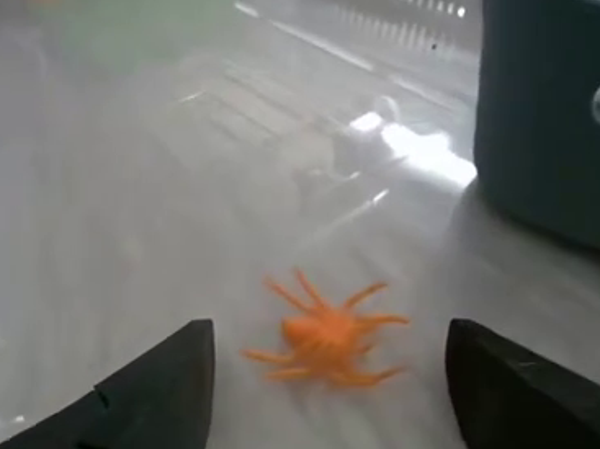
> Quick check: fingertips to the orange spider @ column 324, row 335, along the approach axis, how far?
0.3 inches in the pointing direction.
